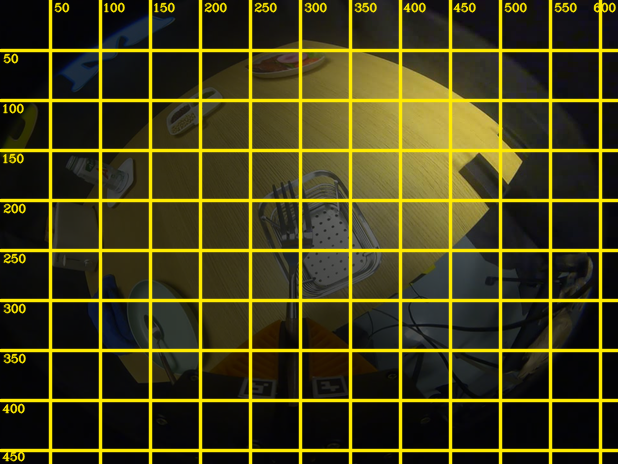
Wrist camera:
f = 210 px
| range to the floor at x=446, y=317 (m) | 0.74 |
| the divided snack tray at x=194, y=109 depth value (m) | 0.37 |
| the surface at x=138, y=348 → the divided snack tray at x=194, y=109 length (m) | 0.65 |
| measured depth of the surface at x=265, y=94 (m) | 0.34 |
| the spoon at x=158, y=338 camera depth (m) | 0.25 |
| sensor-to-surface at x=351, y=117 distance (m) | 0.27 |
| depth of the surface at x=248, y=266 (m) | 0.26 |
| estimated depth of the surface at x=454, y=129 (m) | 0.23 |
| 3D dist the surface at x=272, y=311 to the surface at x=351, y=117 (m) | 0.33 |
